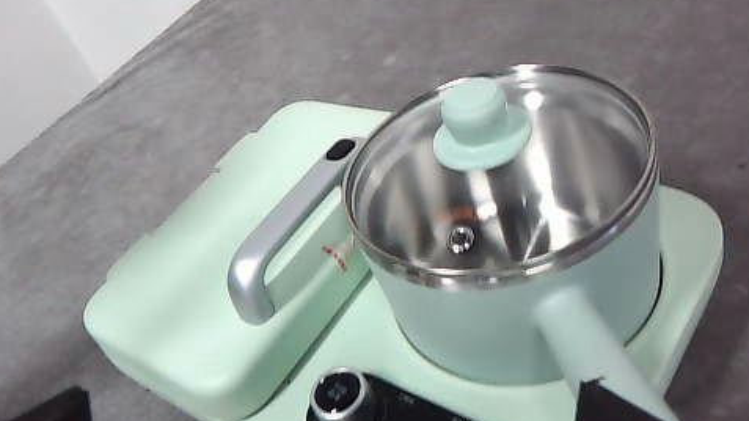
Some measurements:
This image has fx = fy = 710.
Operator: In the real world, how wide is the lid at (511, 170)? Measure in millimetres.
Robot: approximately 99 millimetres
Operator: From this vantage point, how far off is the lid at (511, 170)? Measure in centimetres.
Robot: approximately 35.3 centimetres
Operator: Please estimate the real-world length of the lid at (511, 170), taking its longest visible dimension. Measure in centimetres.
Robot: approximately 15.4 centimetres
